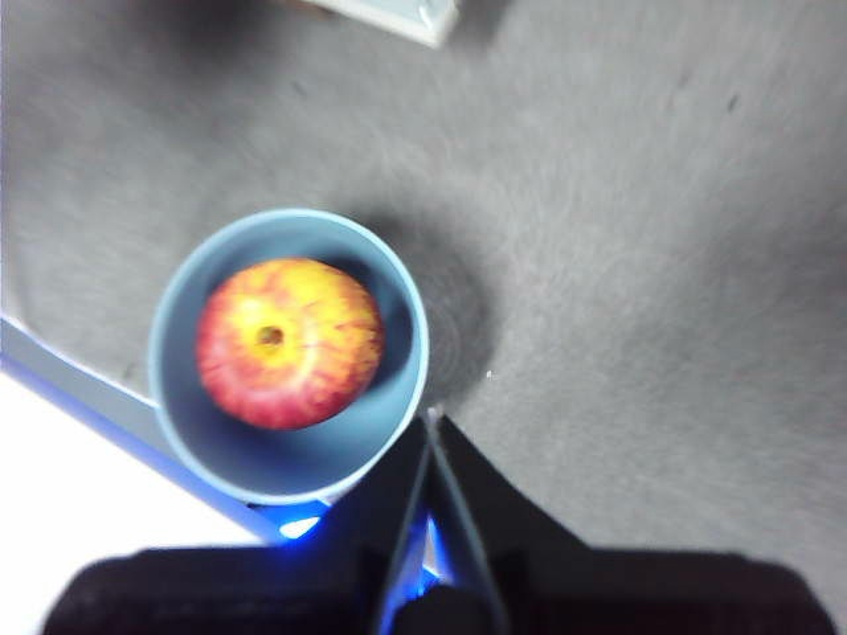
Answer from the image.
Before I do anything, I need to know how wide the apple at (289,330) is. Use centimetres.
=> roughly 7.6 centimetres
